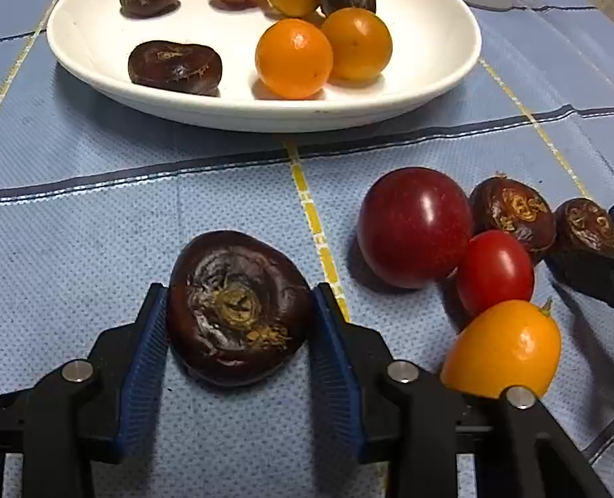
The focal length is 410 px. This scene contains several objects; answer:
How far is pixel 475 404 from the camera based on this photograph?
81 mm

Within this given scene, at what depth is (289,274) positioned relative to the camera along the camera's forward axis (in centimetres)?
11.9

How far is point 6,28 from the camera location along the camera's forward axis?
8.76 inches

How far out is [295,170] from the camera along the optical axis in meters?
0.17

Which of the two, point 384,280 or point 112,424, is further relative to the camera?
point 384,280

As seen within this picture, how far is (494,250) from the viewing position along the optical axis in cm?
12.5

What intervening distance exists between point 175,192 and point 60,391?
4.03 inches

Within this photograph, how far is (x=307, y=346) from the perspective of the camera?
0.13m

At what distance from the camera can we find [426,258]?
4.71 inches

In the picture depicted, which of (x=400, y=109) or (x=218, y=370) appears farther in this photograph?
(x=400, y=109)

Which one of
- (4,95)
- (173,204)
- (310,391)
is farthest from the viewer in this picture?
(4,95)

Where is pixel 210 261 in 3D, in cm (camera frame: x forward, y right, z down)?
(11.4, -2.7, 0.4)

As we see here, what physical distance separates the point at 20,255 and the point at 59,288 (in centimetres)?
2.5

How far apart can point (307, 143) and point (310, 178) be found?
21 mm

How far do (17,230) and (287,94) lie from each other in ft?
0.43

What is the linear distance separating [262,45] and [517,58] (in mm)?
215

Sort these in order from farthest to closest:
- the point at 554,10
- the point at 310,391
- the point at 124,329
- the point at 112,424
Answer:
1. the point at 554,10
2. the point at 310,391
3. the point at 124,329
4. the point at 112,424

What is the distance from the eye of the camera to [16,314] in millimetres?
117

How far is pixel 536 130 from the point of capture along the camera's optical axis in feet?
0.69

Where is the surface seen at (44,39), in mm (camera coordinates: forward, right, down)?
(213, -181, -145)

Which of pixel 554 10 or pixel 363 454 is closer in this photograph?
pixel 363 454

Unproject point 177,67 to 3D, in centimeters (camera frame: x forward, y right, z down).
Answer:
(14.9, -5.2, -7.4)

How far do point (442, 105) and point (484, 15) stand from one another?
177mm
